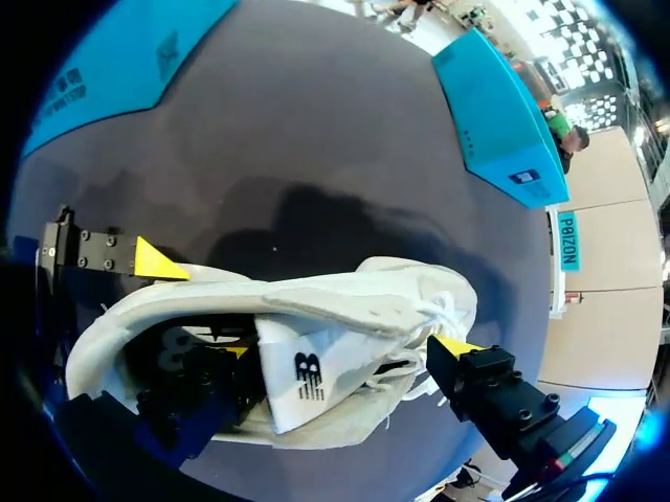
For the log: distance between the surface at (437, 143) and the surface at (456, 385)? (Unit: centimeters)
29.5 cm

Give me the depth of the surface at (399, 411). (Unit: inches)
8.1 in

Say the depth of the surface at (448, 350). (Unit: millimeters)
93 mm

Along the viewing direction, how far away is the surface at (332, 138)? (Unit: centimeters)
18.9 cm

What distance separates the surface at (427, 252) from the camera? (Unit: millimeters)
235 mm

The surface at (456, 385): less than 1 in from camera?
No

